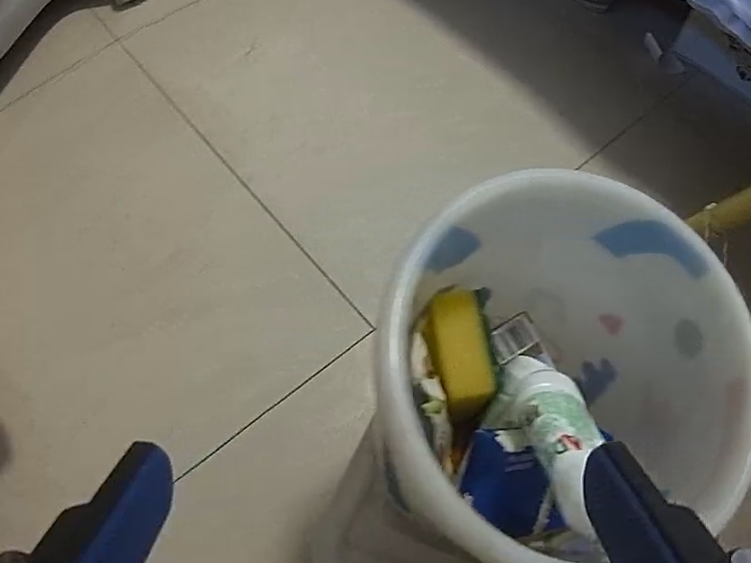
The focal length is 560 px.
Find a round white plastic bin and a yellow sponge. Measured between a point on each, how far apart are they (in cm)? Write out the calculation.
Round white plastic bin: pixel (636, 309), depth ≈ 29.4 cm
Yellow sponge: pixel (455, 333), depth ≈ 29.1 cm
Offset across the image ≈ 10.7 cm
Depth offset = 29.4 − 29.1 = 0.3 cm
Total distance = √(offset across the image² + depth offset²) = √(10.7² + 0.3²) = 10.7 cm
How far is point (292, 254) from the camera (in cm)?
56.6
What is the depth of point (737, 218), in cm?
46.6
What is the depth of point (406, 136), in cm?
64.4
